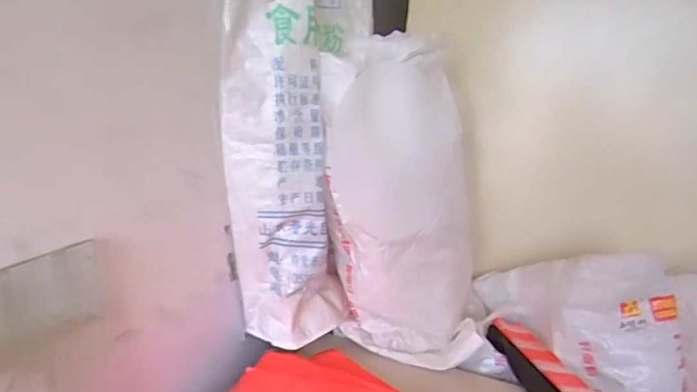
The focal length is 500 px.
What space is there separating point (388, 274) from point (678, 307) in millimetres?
572

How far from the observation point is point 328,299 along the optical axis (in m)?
1.104

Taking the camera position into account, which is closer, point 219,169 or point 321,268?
point 219,169

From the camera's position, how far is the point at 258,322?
41.91 inches

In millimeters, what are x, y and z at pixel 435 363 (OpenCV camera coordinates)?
(182, 349, 1049)

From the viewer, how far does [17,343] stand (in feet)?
1.877

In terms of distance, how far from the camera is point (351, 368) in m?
0.983

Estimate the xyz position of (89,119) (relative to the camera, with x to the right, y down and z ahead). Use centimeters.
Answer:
(-33.6, -9.9, 65.1)

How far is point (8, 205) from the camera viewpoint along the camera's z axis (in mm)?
563

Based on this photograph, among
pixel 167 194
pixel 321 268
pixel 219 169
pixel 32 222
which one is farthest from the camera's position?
pixel 321 268

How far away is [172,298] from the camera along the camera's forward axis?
85.7cm

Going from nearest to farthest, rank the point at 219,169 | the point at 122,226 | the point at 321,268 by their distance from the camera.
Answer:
the point at 122,226 → the point at 219,169 → the point at 321,268

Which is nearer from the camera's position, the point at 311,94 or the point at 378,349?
the point at 311,94

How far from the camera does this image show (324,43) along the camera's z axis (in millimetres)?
1094

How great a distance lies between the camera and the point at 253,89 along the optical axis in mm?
866

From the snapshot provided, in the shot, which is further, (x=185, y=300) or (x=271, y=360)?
(x=271, y=360)

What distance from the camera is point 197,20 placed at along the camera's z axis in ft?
2.504

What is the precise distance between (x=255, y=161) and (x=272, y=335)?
376mm

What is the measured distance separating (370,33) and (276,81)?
1.142 ft

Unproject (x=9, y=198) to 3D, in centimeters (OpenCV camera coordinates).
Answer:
(-38.2, 0.3, 56.4)

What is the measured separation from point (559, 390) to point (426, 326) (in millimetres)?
288

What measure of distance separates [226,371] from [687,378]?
0.891 m

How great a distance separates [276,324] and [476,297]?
553 millimetres
